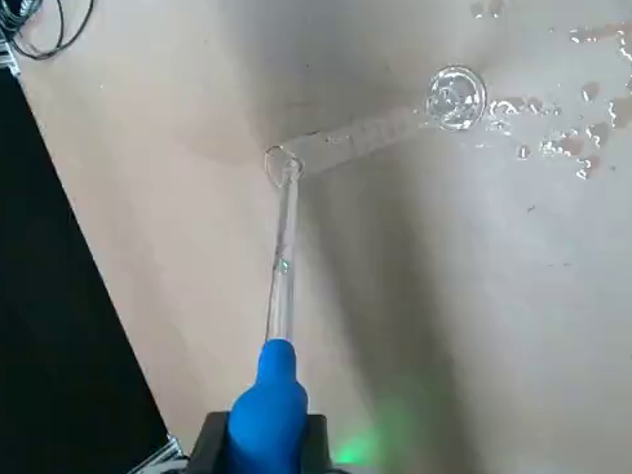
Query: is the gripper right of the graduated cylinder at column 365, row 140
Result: no
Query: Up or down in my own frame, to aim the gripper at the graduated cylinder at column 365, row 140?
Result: up
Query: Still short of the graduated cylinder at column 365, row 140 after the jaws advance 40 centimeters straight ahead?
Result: no
